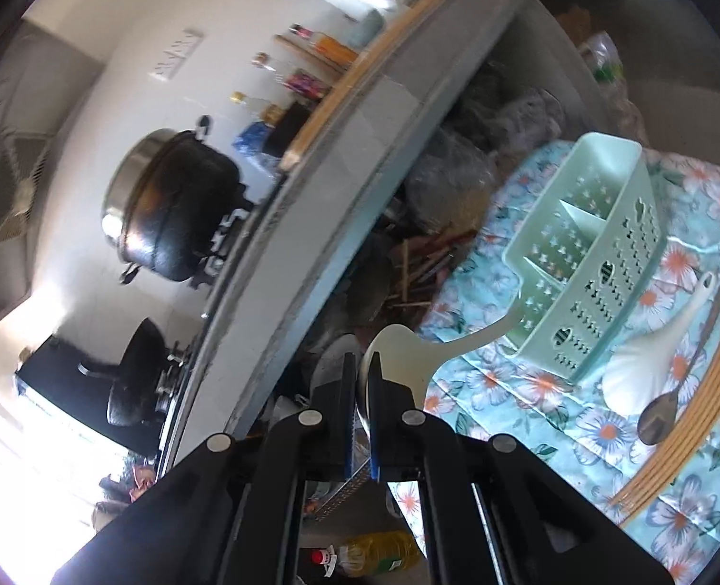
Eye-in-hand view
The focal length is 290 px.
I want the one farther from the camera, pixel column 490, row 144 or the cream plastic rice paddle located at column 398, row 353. pixel column 490, row 144
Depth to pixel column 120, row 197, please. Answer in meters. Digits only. 0.346
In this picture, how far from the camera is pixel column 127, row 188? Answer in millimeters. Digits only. 345
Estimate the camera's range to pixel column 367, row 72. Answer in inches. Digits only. 10.2
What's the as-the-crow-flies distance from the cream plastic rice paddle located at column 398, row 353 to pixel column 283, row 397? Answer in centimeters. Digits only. 70.4
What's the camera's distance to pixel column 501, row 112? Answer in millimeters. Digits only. 525
